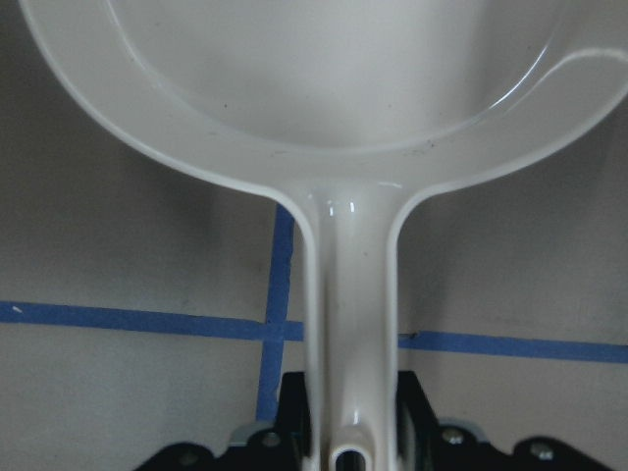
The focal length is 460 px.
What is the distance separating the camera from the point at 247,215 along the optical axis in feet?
0.678

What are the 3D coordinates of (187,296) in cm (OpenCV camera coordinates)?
(-5.9, 2.8, 21.1)

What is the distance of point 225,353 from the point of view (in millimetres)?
216

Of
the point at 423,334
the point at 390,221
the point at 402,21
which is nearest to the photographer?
the point at 390,221

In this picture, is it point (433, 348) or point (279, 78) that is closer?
point (279, 78)

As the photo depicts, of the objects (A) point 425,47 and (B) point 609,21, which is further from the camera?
(A) point 425,47

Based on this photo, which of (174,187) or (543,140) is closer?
(543,140)

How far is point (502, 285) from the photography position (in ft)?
0.727

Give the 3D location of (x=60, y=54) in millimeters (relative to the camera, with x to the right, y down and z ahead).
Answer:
(-84, -60, 149)

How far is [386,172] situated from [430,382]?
11.2 centimetres

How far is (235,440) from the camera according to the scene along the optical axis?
114 millimetres

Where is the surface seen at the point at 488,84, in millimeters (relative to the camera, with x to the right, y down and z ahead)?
(77, -68, 203)

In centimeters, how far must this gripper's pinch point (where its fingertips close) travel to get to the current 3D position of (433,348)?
7.8

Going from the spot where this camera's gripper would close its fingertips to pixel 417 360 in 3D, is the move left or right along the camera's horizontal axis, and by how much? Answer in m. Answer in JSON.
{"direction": "right", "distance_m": 0.038}

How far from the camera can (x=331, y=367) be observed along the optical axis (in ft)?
0.490

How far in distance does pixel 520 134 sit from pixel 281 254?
0.366ft

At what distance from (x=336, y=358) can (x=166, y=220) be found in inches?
4.07

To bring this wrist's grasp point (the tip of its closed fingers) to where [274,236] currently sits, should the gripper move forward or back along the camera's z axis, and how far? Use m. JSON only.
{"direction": "forward", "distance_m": 0.049}

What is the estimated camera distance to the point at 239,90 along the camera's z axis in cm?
20.2

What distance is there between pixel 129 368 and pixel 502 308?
0.596 ft

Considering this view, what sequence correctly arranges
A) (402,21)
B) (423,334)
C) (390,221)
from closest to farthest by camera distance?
(390,221) < (402,21) < (423,334)

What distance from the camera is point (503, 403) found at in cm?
23.2

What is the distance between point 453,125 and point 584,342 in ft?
0.426

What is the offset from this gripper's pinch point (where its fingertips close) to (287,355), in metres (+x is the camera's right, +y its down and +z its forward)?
(-0.026, -0.001, 0.058)

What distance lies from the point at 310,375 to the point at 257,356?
7.6 centimetres

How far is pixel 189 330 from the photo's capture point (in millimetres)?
213

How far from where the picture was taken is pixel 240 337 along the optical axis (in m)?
0.216
